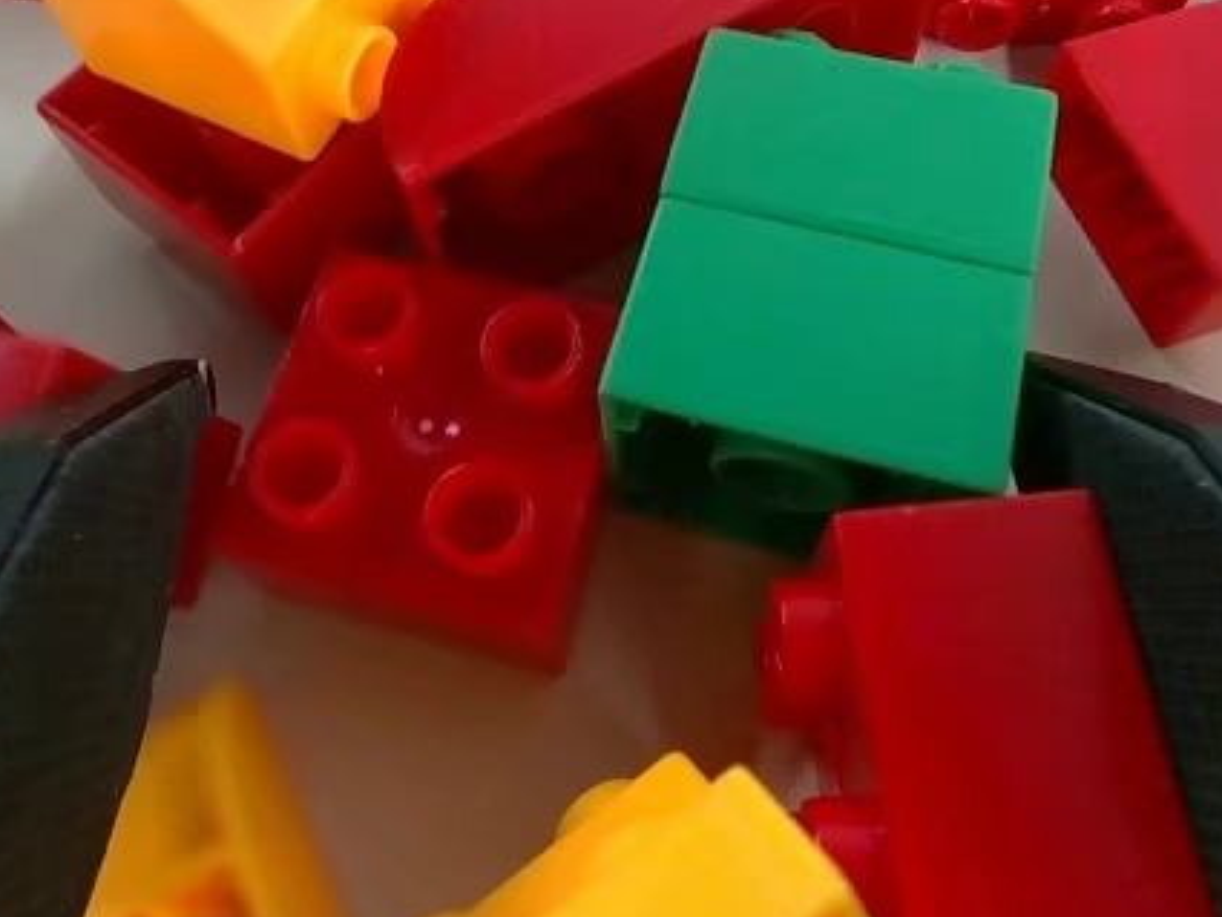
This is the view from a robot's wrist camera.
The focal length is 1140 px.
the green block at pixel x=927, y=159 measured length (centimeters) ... 3
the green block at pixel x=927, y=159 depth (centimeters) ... 10
